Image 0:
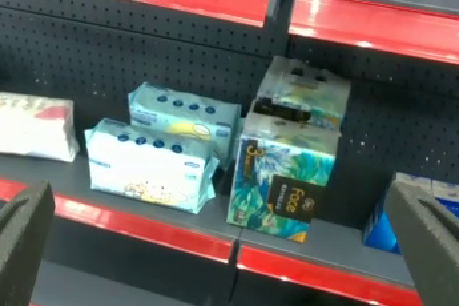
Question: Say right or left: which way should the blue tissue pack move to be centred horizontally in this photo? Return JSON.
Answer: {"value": "right"}

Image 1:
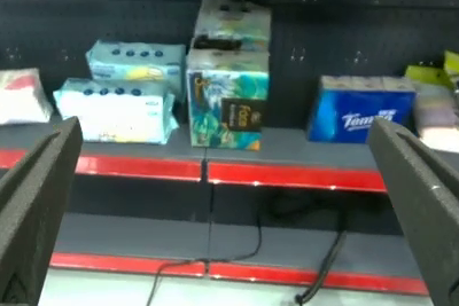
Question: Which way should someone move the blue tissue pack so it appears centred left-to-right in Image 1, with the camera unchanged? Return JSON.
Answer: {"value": "left"}

